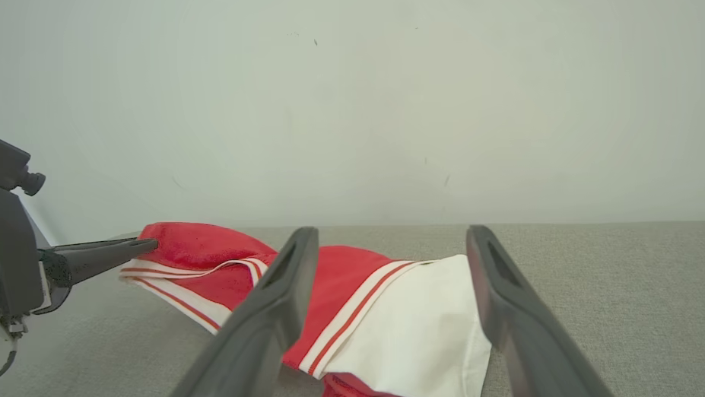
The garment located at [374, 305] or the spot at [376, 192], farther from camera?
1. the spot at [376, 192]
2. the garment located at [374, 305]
1. the spot at [376, 192]
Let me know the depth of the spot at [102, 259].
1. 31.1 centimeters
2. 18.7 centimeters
1. 31.1 centimeters
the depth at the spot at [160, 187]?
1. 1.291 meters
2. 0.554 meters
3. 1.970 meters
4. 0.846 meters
4. 0.846 meters
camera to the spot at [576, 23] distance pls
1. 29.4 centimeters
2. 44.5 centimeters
2. 44.5 centimeters
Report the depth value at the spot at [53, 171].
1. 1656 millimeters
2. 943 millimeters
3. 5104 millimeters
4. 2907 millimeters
2. 943 millimeters
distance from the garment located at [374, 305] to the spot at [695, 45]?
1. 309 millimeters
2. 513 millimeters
2. 513 millimeters
